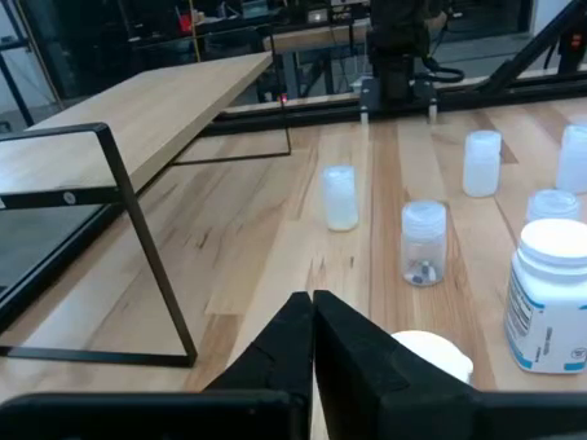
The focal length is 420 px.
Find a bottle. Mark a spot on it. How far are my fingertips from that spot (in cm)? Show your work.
Where the fingertips would meet: pixel (309, 311), depth ≈ 11.0 cm
Bottle: pixel (555, 286), depth ≈ 22.4 cm
Ahead = object depth − fingertip depth = 22.4 − 11.0 = 11.4 cm
Right of the fingertips ≈ 14.4 cm
Down from the fingertips ≈ 0.7 cm
Total distance = √(ahead² + right² + down²) = √(11.4² + 14.4² + 0.7²) = 18.4 cm
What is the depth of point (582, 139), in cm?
38.5
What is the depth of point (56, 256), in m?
0.46
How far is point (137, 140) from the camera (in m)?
0.30
